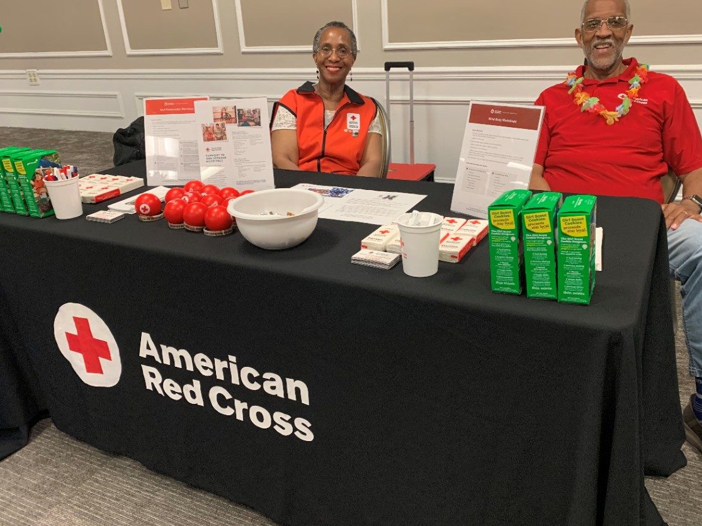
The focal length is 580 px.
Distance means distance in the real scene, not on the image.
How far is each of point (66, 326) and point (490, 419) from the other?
1112mm

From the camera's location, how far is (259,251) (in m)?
1.22

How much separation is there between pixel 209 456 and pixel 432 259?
81 centimetres

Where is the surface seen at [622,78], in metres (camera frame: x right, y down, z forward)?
(0.92, -0.63, 1.95)

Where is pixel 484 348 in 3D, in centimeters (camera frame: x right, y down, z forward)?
(22, 14, 97)

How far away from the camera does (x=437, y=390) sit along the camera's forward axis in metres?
1.05

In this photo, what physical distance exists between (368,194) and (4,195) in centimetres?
96

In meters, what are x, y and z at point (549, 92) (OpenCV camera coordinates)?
(0.72, -0.62, 2.08)

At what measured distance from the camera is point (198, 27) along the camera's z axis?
4.01 metres

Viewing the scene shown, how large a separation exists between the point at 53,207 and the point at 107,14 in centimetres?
363

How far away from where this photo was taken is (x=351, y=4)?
3384 millimetres

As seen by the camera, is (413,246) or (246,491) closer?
(413,246)

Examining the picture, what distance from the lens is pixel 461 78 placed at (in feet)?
10.6

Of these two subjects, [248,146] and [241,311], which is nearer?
[241,311]

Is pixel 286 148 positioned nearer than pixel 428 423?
No

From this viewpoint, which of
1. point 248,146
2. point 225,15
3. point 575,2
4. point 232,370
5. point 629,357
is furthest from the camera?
point 225,15

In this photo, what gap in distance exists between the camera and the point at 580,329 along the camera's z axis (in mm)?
886

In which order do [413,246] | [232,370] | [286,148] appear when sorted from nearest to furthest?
[413,246]
[232,370]
[286,148]

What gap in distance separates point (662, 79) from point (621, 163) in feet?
1.02

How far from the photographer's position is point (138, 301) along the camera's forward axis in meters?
1.36

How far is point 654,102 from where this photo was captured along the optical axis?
190 centimetres

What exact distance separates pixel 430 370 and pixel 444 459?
194 mm

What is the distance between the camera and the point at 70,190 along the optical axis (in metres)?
1.45
